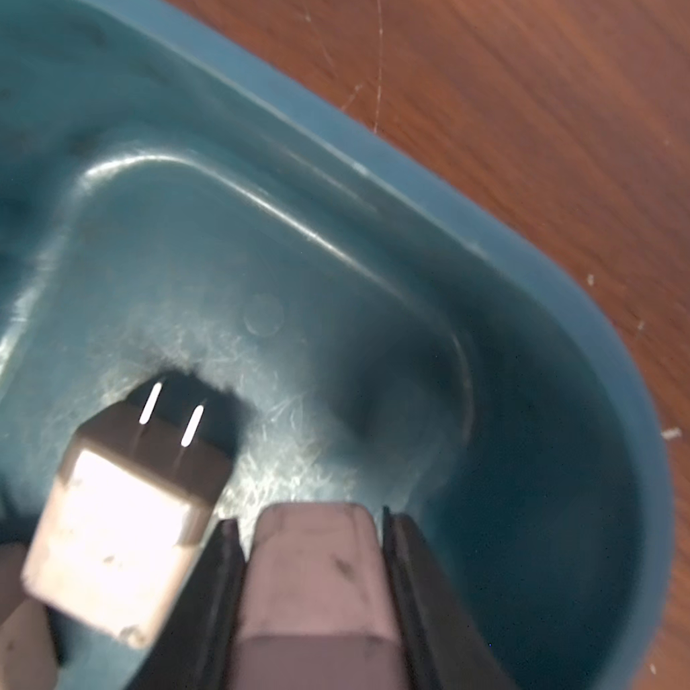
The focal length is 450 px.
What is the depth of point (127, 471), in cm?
11.1
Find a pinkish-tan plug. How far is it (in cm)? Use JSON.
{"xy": [314, 589], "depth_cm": 7.0}
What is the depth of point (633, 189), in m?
0.123
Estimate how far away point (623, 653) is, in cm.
7.4
